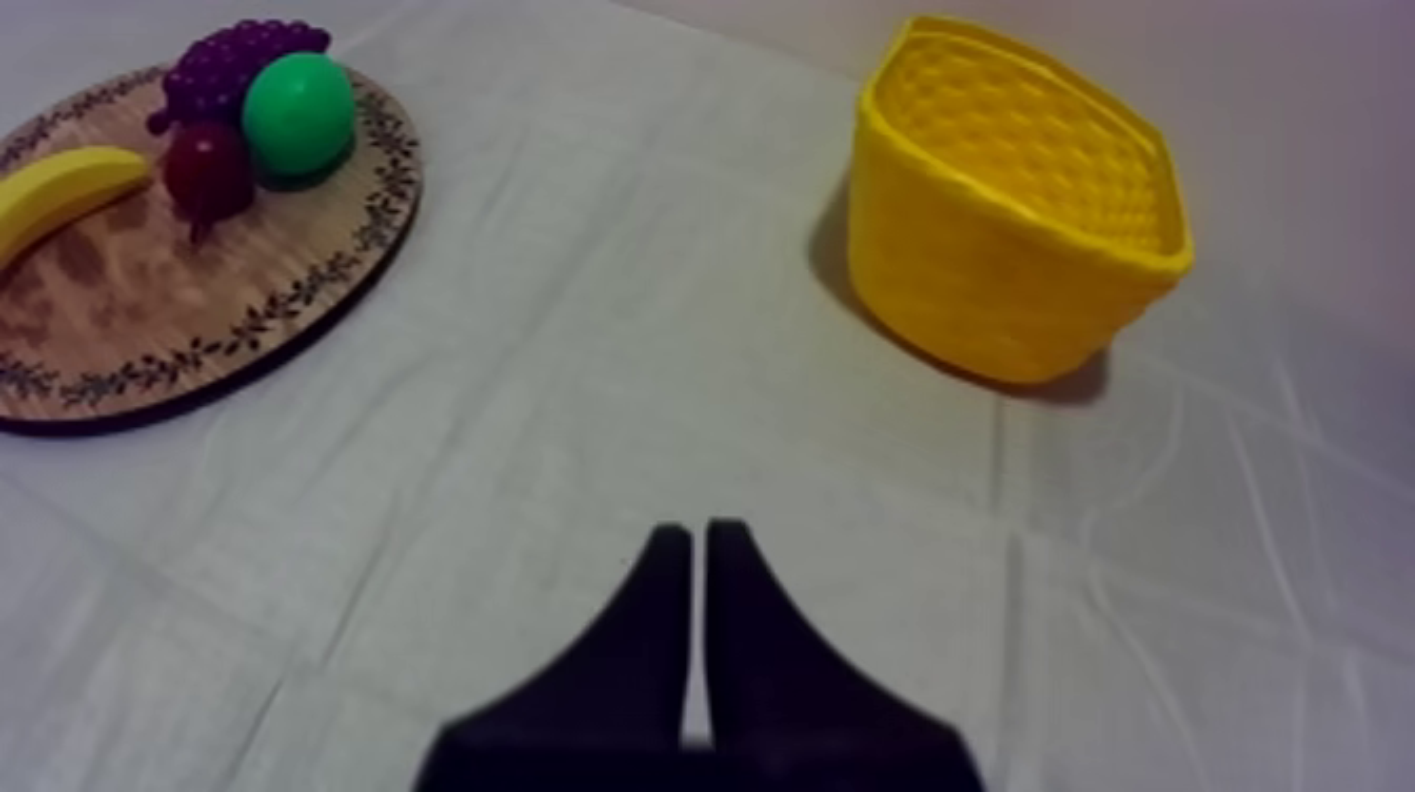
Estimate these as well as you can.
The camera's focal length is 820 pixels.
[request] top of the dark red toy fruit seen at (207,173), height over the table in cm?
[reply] 4.2
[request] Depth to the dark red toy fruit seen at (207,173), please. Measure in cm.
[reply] 32.4
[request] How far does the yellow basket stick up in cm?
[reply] 10.5
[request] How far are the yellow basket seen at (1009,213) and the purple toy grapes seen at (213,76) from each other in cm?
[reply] 40.8
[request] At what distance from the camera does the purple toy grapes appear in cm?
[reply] 35.4
